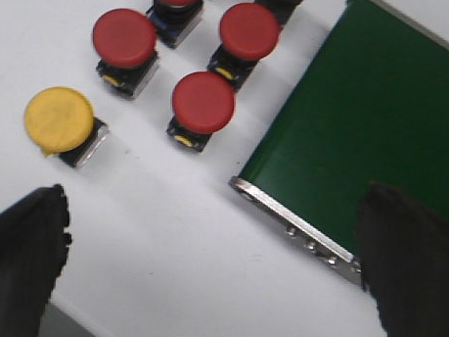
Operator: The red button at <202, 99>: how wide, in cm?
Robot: 3.7 cm
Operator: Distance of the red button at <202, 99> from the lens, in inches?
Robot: 11.2 in
